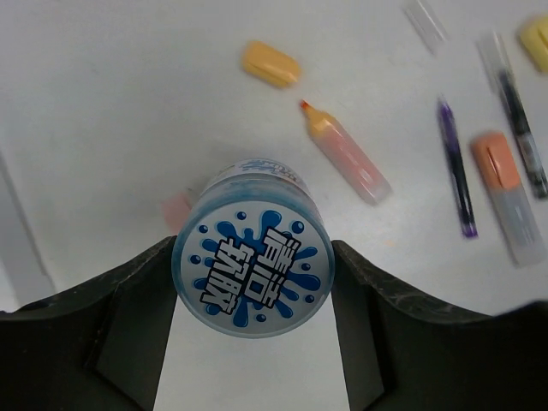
The camera is separated from the point at column 227, row 57 by 267mm.
The distance between the camera and the point at column 102, row 190 comes out to 291mm.
The distance between the lens and the point at column 535, row 251 is 287mm.
Of the point at column 339, row 112 and the point at column 334, row 300, the more distant from the viewpoint is the point at column 339, row 112.
The point at column 479, row 31 appears at a camera distance of 258mm.
In the real scene, the point at column 339, row 112 and the point at column 535, row 251 are separated by 208mm, point to point.
The distance between the lens and the point at column 268, row 383 is 325mm.
The actual distance between the point at column 479, row 31 and the point at column 102, row 190 is close to 334mm.
